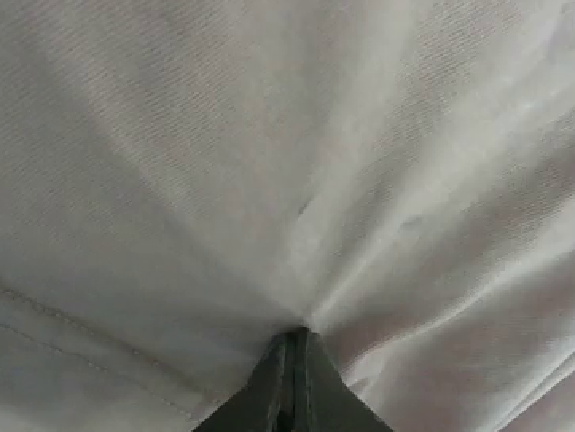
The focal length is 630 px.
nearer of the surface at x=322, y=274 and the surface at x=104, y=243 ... the surface at x=104, y=243
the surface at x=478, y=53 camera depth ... 4 inches
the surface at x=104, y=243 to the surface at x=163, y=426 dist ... 2 inches
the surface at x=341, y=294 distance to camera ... 5 inches
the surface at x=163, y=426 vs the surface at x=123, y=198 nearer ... the surface at x=123, y=198
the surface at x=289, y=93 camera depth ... 4 inches
